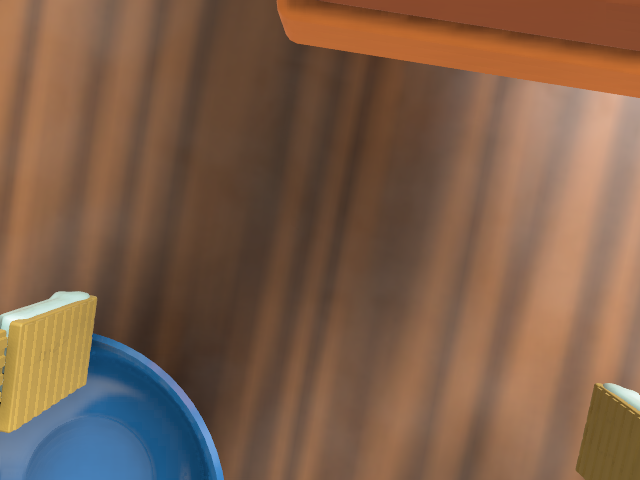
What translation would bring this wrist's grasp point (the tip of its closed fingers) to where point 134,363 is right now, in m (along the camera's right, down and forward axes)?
(-0.071, -0.006, 0.003)

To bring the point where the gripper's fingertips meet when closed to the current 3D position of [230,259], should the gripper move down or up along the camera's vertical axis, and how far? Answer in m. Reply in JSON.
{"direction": "up", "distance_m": 0.041}

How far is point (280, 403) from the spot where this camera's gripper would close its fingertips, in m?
0.053

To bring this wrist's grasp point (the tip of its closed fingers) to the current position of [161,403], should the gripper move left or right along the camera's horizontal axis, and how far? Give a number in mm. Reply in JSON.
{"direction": "left", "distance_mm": 70}

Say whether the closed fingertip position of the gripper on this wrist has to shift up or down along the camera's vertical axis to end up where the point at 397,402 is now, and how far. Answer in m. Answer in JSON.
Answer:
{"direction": "down", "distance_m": 0.020}

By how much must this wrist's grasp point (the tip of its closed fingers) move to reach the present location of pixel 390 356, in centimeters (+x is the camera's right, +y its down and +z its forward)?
(2.5, 0.0, 4.0)

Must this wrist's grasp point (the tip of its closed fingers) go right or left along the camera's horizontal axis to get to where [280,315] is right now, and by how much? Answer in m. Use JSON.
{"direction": "left", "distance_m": 0.022}

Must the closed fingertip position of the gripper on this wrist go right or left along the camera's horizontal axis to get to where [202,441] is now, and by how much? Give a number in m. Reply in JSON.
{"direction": "left", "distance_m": 0.046}

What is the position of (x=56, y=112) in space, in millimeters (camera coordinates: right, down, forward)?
(-111, -54, 232)

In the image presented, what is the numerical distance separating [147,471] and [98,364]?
5.0 cm

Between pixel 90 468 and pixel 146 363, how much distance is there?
7.3 centimetres

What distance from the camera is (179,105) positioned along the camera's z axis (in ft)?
0.753

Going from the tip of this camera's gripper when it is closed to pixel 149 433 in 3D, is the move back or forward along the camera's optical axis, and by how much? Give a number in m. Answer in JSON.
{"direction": "forward", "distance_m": 0.036}

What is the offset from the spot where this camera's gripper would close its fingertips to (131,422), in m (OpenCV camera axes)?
(-0.084, 0.027, 0.037)

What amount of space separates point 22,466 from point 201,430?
0.316ft

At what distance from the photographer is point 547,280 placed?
22.9 centimetres

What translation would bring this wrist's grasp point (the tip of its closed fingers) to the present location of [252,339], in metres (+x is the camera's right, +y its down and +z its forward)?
(-0.034, -0.007, 0.042)

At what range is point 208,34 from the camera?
0.227m

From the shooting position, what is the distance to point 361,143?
0.228 meters

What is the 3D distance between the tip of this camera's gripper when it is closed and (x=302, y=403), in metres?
0.049
